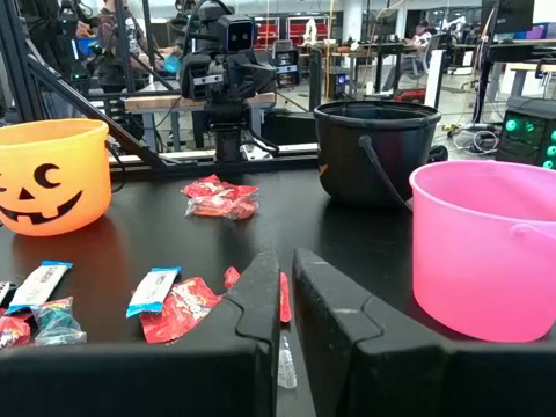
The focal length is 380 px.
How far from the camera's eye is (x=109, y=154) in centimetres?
77.3

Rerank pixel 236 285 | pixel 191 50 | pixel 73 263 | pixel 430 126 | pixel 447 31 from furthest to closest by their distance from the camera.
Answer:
pixel 447 31, pixel 191 50, pixel 430 126, pixel 73 263, pixel 236 285

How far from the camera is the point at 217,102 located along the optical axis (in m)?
0.680

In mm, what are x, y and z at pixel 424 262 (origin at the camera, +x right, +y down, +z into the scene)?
(126, 47, 339)

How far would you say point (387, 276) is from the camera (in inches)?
16.07

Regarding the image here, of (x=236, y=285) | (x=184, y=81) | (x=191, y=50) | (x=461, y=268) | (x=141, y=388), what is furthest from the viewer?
(x=191, y=50)

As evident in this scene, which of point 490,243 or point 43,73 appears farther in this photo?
point 43,73

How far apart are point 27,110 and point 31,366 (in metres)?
0.758

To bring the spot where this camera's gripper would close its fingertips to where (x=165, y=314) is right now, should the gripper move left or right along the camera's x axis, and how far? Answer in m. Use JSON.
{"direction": "left", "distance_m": 0.104}

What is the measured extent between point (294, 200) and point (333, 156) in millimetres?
99

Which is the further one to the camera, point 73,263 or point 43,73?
point 43,73

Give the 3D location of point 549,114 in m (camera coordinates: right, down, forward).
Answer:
(2.056, -0.719, 3.031)

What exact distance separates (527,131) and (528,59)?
0.708 meters

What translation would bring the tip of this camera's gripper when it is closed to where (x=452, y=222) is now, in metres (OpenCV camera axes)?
(0.127, -0.007, 0.182)

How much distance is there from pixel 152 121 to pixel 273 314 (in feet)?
6.713

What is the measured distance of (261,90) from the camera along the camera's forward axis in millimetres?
542

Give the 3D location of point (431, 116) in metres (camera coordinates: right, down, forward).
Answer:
(0.196, -0.119, 0.503)

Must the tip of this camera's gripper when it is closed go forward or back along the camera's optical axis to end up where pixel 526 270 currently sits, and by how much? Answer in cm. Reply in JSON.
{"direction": "forward", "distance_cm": 17.0}

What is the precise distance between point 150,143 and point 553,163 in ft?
10.033

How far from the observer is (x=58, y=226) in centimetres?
47.3

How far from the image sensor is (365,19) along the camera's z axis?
5.194m

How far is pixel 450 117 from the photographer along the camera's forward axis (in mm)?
4411

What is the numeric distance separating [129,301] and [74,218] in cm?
18.9

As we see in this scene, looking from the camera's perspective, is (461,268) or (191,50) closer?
(461,268)

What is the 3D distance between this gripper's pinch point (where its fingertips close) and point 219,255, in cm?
34.7

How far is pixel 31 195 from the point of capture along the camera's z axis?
439 millimetres

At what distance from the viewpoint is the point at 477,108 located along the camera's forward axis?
391.3cm
